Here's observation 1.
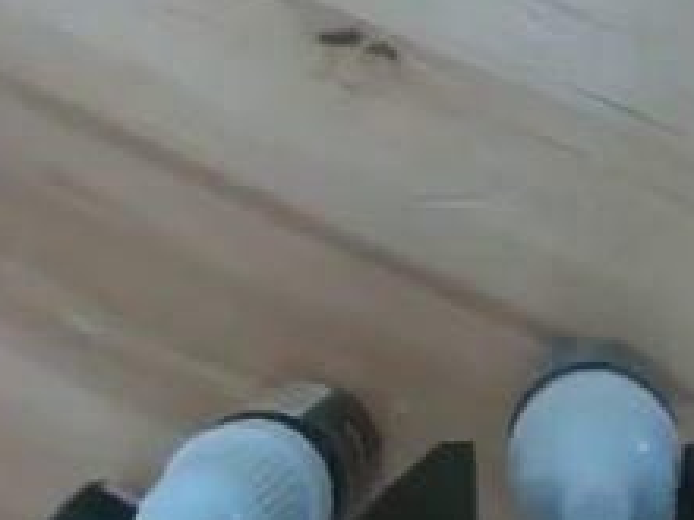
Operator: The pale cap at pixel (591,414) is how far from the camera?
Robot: 10.8 centimeters or so.
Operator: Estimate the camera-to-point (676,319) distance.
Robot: Roughly 12.8 centimeters.
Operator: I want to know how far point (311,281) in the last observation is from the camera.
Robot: Point (311,281) in the last observation sits about 13.9 centimeters away.
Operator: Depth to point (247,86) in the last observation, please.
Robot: 13.9 centimeters from the camera.
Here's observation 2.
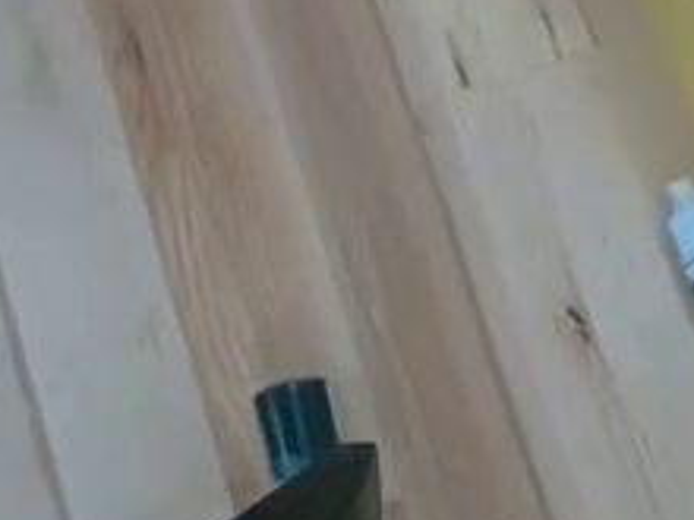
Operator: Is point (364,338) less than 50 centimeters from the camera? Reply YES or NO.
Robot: YES.
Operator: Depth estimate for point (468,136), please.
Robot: Roughly 27.5 centimeters.
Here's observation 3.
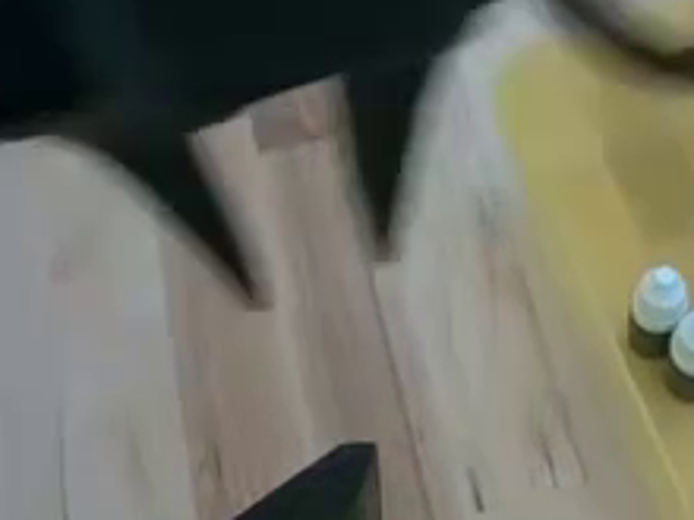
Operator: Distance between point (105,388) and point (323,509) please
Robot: It comes to 30.5 centimeters.
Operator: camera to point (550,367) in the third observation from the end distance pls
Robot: Depth: 13.2 centimeters.
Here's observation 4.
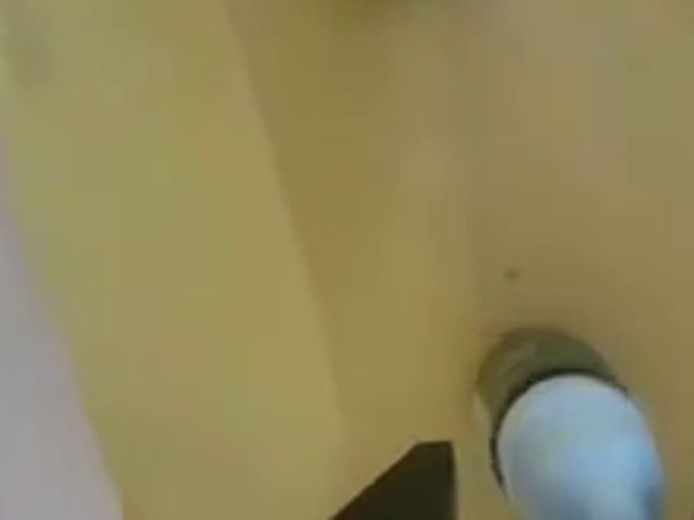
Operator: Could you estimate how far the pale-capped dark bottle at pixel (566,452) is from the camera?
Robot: I'd estimate 10.1 centimeters.
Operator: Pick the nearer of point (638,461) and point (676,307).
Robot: Closer: point (638,461)
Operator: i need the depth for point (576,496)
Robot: The camera is 9.8 centimeters from point (576,496).
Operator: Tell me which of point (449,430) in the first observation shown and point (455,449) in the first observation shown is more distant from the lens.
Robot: It would be point (449,430) in the first observation shown.
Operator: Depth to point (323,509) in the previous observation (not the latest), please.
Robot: About 8.9 centimeters.
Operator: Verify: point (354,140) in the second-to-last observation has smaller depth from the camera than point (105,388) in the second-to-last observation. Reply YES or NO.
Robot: YES.
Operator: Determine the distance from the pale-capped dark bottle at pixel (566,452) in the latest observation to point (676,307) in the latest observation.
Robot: ~4.8 centimeters
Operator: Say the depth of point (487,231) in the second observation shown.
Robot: About 27.1 centimeters from the camera.
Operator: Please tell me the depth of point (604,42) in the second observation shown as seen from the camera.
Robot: It's roughly 27.1 centimeters from the lens.
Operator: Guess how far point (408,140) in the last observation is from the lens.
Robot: Approximately 13.6 centimeters.
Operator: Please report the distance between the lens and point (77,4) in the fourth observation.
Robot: 13.4 centimeters or so.
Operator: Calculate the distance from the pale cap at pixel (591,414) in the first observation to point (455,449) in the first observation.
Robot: Approximately 1.6 centimeters.
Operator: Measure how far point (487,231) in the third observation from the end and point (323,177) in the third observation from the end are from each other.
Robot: My estimate is 4.7 centimeters.
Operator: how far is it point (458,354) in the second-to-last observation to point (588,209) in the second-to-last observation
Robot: About 7.5 centimeters, straight-line.
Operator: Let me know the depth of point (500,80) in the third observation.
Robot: I'd say 41.4 centimeters.
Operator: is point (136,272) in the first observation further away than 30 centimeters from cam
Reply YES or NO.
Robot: NO.
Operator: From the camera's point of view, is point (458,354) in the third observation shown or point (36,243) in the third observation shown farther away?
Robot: Point (36,243) in the third observation shown is more distant.
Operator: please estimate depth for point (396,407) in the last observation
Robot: About 14.3 centimeters from the camera.
